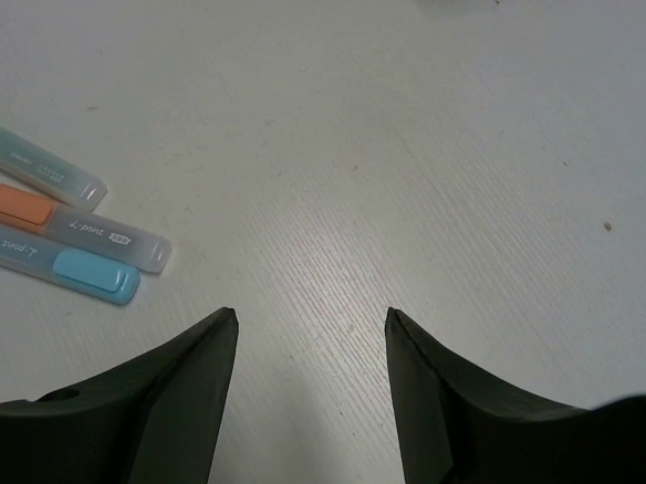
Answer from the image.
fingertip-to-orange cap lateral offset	Left by 19cm
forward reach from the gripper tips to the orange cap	11cm
